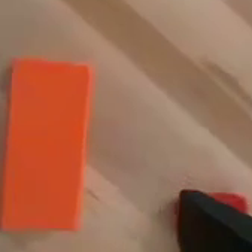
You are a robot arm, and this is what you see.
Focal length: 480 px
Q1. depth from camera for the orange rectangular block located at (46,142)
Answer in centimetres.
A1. 17.3

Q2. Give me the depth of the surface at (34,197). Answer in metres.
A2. 0.174

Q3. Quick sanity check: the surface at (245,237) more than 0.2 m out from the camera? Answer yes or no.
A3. no

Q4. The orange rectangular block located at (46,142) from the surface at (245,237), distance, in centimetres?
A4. 10.2

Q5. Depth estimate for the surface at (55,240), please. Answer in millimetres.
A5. 200

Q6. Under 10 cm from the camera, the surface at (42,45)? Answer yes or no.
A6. no

